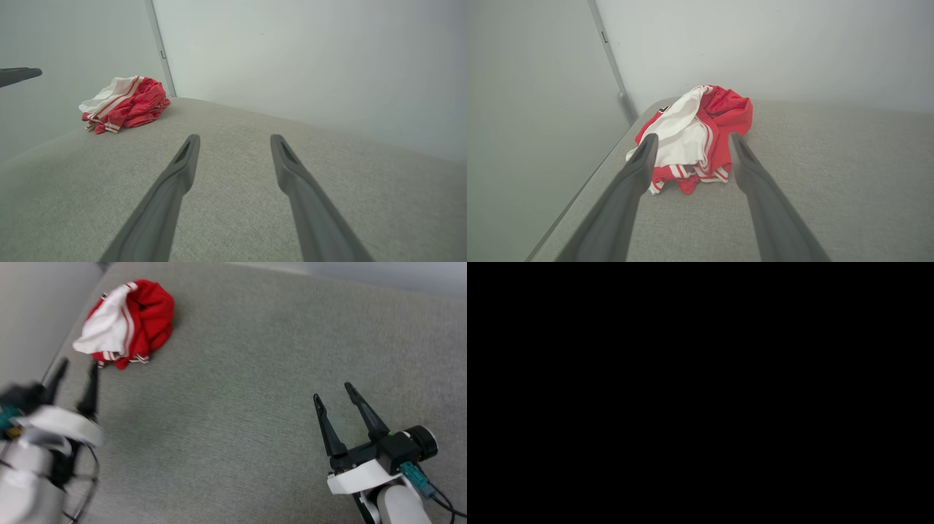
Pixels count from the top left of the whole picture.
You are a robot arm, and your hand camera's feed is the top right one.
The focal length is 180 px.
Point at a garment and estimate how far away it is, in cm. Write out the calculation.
Position in the image: (689, 142)
Opposite edges: (685, 94), (711, 182)
Apparent size = √((711 - 685)² + (182 - 94)²) = 92 px
True size ≈ 12.9 cm
Depth = focal length × true size / apparent size = 180 × 12.9 / 92 = 25.2 cm
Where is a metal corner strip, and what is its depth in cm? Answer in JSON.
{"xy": [613, 61], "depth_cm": 67.0}
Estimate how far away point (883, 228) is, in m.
0.184
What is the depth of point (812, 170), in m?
0.250
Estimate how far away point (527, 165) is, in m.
0.421
